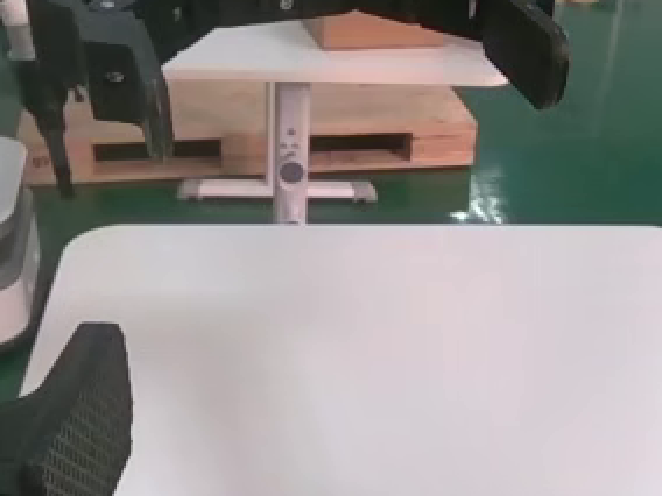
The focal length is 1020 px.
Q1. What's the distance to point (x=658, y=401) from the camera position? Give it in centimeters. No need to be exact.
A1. Roughly 70 centimeters

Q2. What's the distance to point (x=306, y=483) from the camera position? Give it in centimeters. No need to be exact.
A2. Roughly 65 centimeters

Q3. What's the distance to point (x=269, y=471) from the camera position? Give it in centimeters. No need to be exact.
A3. Roughly 66 centimeters

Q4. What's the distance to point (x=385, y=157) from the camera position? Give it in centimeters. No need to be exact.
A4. Roughly 282 centimeters

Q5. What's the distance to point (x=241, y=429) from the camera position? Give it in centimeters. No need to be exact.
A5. Roughly 70 centimeters

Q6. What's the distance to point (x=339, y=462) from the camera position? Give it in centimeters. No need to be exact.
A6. Roughly 67 centimeters

